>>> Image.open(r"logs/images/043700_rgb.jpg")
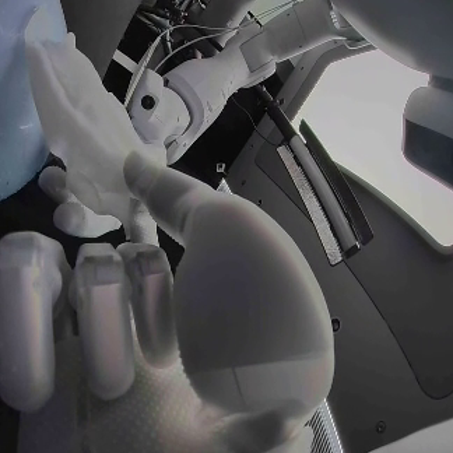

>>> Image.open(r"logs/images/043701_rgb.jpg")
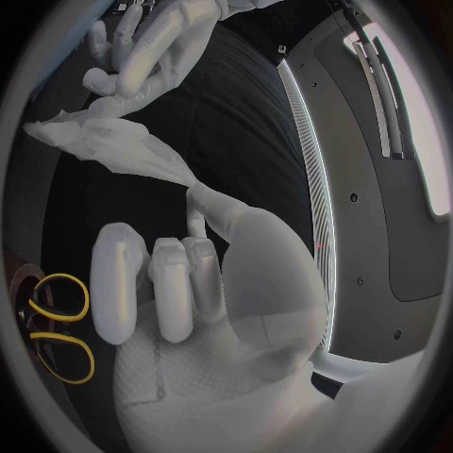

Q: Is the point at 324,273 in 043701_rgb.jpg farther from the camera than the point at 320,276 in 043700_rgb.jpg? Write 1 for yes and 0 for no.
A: 0
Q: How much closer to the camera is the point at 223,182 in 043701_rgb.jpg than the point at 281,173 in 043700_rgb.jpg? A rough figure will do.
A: 1.4 m.
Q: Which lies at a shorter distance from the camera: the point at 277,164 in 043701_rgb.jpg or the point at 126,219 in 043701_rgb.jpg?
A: The point at 126,219 in 043701_rgb.jpg.
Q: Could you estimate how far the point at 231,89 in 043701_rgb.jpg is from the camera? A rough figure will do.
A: 0.8 m.
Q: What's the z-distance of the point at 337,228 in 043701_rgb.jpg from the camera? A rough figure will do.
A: 1.0 m.
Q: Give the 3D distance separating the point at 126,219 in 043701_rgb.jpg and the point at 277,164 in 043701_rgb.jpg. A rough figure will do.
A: 1.1 m.
